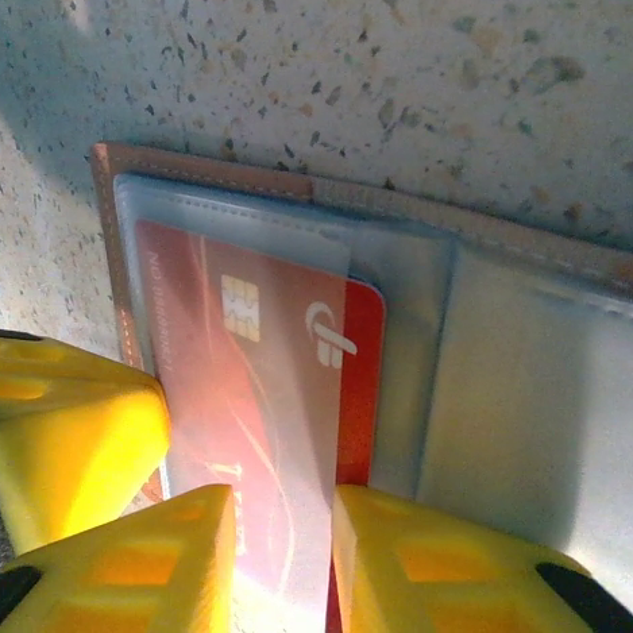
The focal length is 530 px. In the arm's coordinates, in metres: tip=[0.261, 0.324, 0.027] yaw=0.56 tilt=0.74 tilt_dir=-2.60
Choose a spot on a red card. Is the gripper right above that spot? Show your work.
Red card: at (266, 342)
Where the gripper would land: (303, 494)
Offset right in the image: about -0.008 m
Offset up in the image: about 0.029 m
Image right, in the arm's axes = (cos(yaw), sin(yaw)) = (cos(0.56), sin(0.56)) = (0.847, 0.531)
Image up, in the arm's axes = (-sin(yaw), cos(yaw)) = (-0.531, 0.847)
Move = offset right * image right + offset up * image up = -0.008 * (0.847, 0.531) + 0.029 * (-0.531, 0.847) = (-0.022, 0.020) m
New position = tip + move = (0.261, 0.324) + (-0.022, 0.020) = (0.239, 0.344) m
Length of the move = sqrt((-0.022)^2 + 0.020^2) = 0.030 m
Lined up (within 0.02 m)? 0.030 >= 0.02, so no
